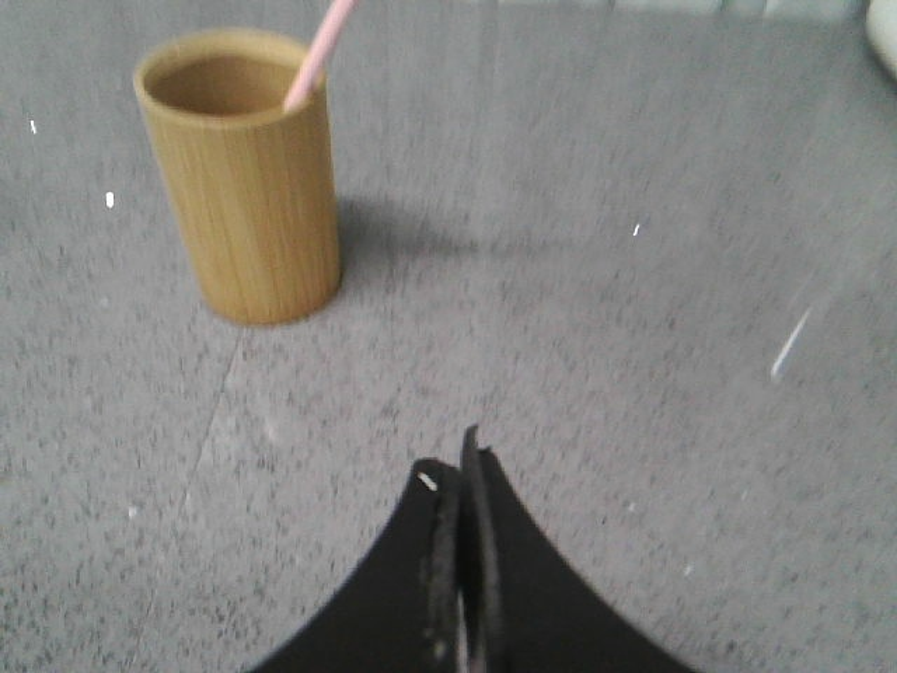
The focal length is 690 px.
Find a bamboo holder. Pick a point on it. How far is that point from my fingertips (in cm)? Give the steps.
Where the fingertips would meet: at (461, 509), depth ≈ 11.7 cm
Bamboo holder: at (247, 168), depth ≈ 29.6 cm
Forward = object depth - fingertip depth = 29.6 - 11.7 = 17.9 cm
Right of the fingertips ≈ -8.7 cm
Down from the fingertips ≈ -9.7 cm
Total distance = √(forward² + right² + down²) = √(17.9² + (-8.7)² + (-9.7)²) = 22.1 cm
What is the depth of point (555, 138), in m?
0.508
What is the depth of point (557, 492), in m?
0.318
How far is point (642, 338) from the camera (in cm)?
38.1
